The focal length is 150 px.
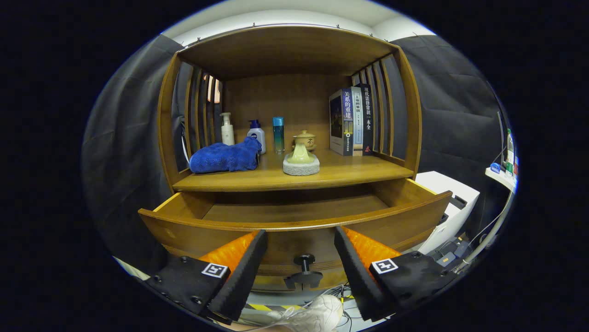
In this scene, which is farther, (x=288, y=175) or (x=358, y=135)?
(x=358, y=135)

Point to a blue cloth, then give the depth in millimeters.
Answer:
[225,157], 301 millimeters

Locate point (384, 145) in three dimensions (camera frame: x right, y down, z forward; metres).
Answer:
(0.263, -0.093, 0.407)

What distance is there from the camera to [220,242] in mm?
142

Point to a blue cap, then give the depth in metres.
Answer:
(255, 124), 0.489 metres

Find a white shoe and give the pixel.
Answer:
[317,313]

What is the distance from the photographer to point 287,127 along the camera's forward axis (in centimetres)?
56.8

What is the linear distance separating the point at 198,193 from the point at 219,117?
1.103ft

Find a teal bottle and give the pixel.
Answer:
(278, 134)

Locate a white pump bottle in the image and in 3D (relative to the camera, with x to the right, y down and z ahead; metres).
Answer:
(227, 129), at (-0.251, -0.171, 0.471)

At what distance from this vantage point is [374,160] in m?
0.39

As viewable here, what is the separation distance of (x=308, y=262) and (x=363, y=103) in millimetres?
479

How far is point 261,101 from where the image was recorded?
20.45 inches

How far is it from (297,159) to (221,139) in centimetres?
36.1

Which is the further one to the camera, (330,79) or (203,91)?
(330,79)

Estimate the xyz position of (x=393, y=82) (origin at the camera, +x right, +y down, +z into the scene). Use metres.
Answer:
(0.763, -0.829, 0.811)

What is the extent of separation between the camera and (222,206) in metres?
0.38

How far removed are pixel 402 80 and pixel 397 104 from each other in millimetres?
892

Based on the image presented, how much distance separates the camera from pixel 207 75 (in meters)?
0.32

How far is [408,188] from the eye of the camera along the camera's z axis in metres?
0.27

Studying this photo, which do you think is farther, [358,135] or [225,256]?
[358,135]

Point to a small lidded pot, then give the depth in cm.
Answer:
[304,138], 50.2 cm

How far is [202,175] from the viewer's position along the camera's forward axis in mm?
303
